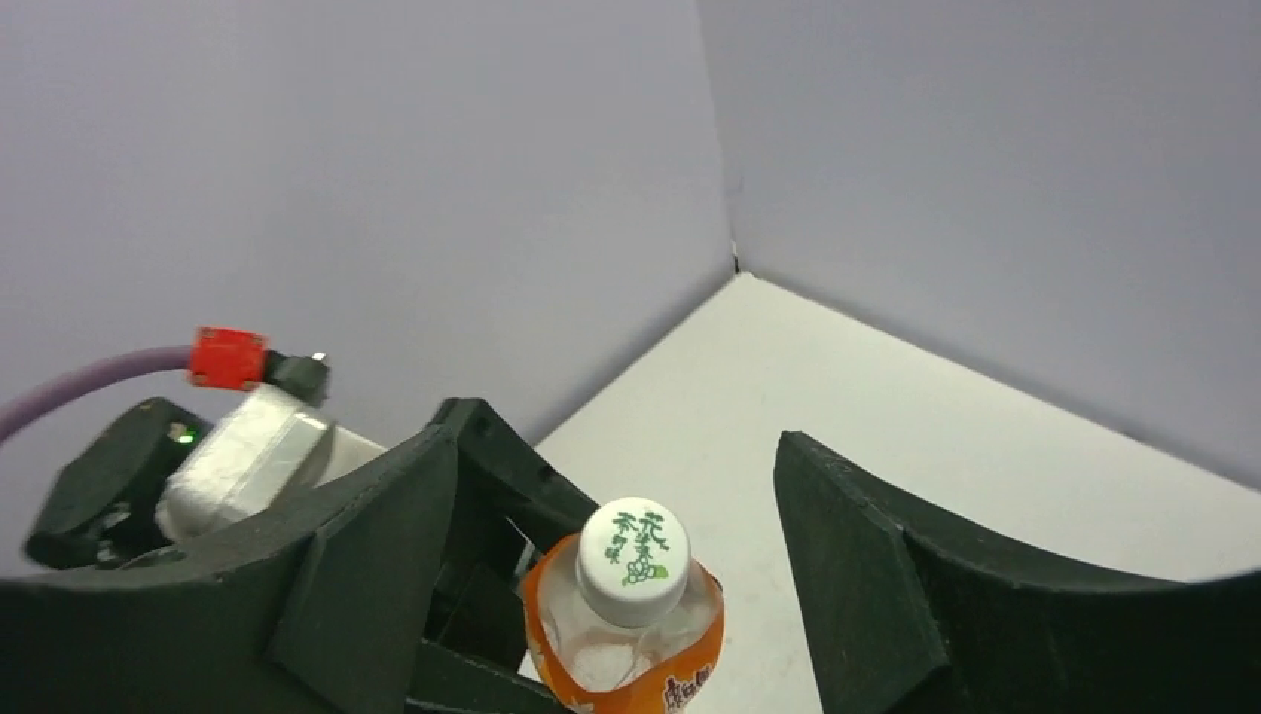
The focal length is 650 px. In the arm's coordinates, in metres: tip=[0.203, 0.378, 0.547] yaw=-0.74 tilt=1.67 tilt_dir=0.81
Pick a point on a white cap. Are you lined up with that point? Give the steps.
White cap: pixel (632, 542)
Spot straight below the gripper: (642, 515)
Error right in the picture ≈ -0.003 m
Error up in the picture ≈ -0.007 m
Picture right, in the arm's axes = (cos(yaw), sin(yaw)) = (cos(-0.74), sin(-0.74)) = (0.738, -0.674)
Picture up, in the arm's axes = (-sin(yaw), cos(yaw)) = (0.674, 0.738)
Move = error right · picture right + error up · picture up = -0.003 · (0.738, -0.674) + (-0.007) · (0.674, 0.738) = (-0.007, -0.003) m
Target = tip + move = (0.203, 0.378) + (-0.007, -0.003) = (0.196, 0.375) m
Distance to move = √((-0.007)² + (-0.003)²) = 0.008 m
Lined up (within 0.02 m)? 0.008 < 0.02, so yes
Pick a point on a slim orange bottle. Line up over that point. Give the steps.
Slim orange bottle: pixel (623, 601)
Spot straight below the gripper: (642, 515)
Error right in the picture ≈ -0.007 m
Error up in the picture ≈ -0.020 m
Picture right, in the arm's axes = (cos(yaw), sin(yaw)) = (cos(-0.74), sin(-0.74)) = (0.738, -0.674)
Picture up, in the arm's axes = (-sin(yaw), cos(yaw)) = (0.674, 0.738)
Move = error right · picture right + error up · picture up = -0.007 · (0.738, -0.674) + (-0.020) · (0.674, 0.738) = (-0.019, -0.010) m
Target = tip + move = (0.203, 0.378) + (-0.019, -0.010) = (0.184, 0.368) m
Distance to move = √((-0.019)² + (-0.010)²) = 0.021 m
Already lined up (within 0.02 m)? 0.021 ≥ 0.02, so no
